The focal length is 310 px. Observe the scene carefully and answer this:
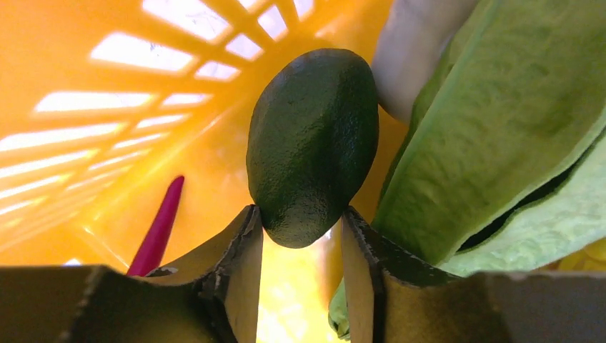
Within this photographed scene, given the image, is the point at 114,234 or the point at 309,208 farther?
the point at 114,234

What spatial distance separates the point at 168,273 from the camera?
2.80 inches

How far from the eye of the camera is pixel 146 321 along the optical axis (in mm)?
36

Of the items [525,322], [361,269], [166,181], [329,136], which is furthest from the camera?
[166,181]

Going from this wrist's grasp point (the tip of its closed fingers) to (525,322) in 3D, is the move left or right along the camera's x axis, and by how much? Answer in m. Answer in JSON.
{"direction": "right", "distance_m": 0.023}

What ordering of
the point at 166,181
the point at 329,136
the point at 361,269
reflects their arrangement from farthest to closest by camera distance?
the point at 166,181 > the point at 329,136 > the point at 361,269

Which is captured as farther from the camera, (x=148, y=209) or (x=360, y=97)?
(x=148, y=209)

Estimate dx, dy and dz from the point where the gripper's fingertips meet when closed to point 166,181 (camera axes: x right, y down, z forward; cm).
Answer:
(-7.7, -1.6, 2.3)

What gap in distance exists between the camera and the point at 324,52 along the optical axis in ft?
0.381

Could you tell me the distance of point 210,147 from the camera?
0.548 ft

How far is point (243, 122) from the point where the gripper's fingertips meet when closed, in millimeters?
59

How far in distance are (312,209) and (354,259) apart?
0.040 meters

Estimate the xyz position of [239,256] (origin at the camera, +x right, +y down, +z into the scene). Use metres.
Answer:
(-0.019, 0.022, 0.086)

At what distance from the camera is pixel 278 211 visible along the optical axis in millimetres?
123

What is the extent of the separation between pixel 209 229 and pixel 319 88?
0.112m

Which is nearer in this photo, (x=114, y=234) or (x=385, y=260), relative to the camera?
(x=385, y=260)

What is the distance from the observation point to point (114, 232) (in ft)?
0.596

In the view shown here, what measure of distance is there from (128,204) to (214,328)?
14.8 cm

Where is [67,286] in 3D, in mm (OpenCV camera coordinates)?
(-25, 11, 32)

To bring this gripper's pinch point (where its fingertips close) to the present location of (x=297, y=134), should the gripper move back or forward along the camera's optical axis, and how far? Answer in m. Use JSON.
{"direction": "back", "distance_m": 0.037}

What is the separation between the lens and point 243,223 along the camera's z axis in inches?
4.32

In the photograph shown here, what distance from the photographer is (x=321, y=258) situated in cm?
18.7

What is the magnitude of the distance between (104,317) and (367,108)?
0.342 ft

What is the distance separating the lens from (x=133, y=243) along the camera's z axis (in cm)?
18.2

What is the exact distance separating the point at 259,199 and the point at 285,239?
20 millimetres

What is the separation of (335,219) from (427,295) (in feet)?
0.302

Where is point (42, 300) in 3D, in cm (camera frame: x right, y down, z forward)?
(-2.7, 1.2, 3.1)
